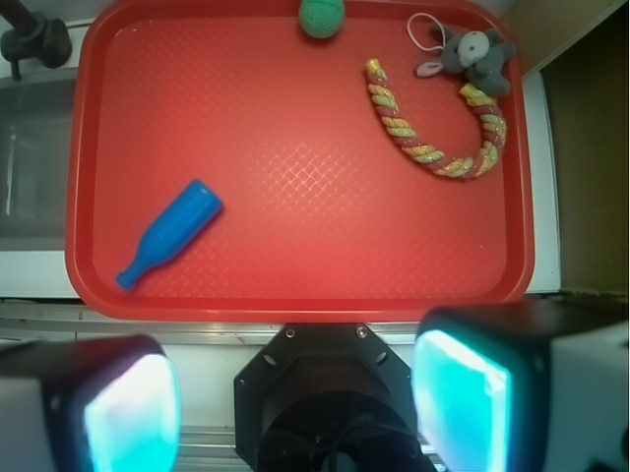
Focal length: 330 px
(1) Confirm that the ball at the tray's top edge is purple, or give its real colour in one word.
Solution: Green
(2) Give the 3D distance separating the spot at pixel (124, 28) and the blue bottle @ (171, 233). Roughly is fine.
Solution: 220mm
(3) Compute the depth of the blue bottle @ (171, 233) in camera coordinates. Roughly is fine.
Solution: 270mm
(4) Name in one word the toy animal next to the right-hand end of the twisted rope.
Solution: Mouse
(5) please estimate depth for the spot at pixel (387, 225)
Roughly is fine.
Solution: 298mm
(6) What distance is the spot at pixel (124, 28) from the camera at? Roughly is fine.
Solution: 303mm
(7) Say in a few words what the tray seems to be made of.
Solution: Textured plastic
